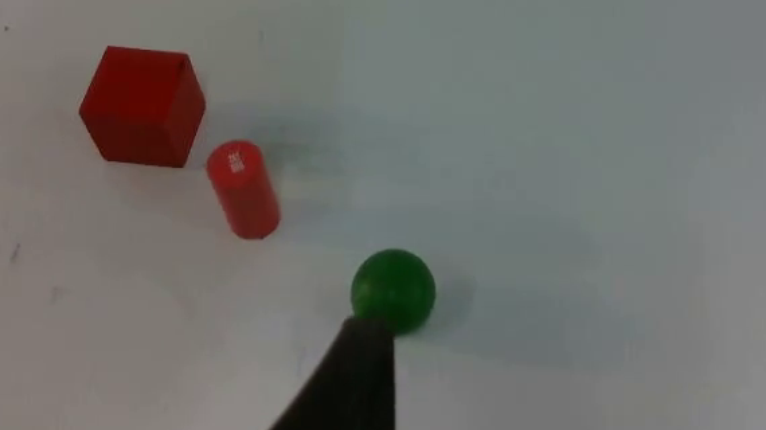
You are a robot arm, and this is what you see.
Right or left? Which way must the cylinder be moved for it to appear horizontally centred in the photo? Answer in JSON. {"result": "right"}
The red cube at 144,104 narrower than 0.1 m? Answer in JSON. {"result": true}
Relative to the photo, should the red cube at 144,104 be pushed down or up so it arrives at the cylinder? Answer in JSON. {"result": "down"}
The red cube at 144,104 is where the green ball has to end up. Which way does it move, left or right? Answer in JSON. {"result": "left"}
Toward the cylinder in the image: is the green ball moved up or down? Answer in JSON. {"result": "up"}
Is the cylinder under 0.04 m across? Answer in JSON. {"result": true}
